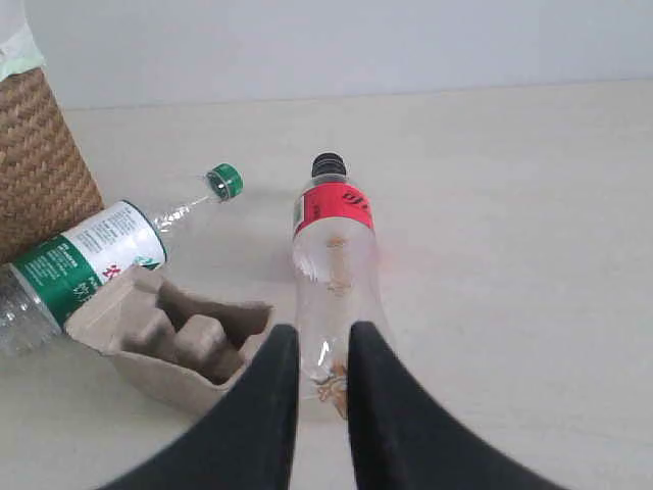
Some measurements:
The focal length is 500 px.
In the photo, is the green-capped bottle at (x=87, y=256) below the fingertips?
no
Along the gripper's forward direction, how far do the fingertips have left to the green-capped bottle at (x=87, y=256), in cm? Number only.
23.3
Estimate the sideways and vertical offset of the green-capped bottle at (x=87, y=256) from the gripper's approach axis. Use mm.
left by 167, down by 77
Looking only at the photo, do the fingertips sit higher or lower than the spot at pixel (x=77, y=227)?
lower
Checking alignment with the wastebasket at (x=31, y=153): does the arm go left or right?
left
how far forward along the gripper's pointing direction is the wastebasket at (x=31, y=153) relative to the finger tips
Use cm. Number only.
29.0
